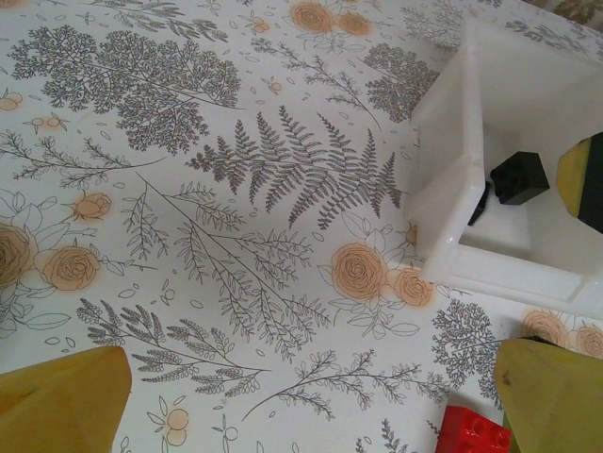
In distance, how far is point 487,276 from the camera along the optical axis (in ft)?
0.755

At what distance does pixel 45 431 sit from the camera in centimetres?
6.7

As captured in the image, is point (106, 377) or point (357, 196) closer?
point (106, 377)

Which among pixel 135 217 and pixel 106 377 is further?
pixel 135 217

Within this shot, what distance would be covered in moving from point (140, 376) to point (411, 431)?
0.526 ft

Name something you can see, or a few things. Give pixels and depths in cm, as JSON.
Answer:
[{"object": "red lego", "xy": [476, 428], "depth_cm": 21.0}]

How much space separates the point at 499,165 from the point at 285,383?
0.778 feet

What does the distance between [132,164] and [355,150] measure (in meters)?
0.162

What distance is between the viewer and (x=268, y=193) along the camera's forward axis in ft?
0.844

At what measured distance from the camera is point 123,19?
0.285 metres

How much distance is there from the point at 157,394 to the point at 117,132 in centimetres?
17.0

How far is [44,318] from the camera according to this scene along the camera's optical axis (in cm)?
19.8

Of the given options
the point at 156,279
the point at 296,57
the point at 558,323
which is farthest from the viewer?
the point at 296,57

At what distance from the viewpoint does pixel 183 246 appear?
0.230 meters

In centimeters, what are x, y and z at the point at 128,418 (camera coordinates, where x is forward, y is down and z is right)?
(19.0, 10.0, -9.2)

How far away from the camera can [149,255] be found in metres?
0.223

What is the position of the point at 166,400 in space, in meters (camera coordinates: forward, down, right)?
(0.196, 0.093, -0.075)

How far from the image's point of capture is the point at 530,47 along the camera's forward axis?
0.855 feet
